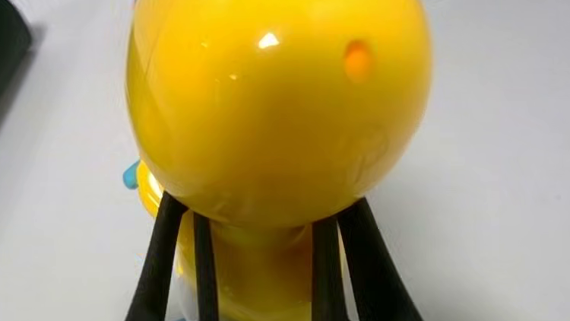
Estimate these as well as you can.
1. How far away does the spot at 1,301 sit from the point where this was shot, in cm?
17.5 centimeters
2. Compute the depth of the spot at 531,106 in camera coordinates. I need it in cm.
24.9 centimeters
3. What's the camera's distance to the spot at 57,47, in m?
0.282 meters
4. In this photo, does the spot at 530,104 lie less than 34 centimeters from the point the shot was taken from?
Yep
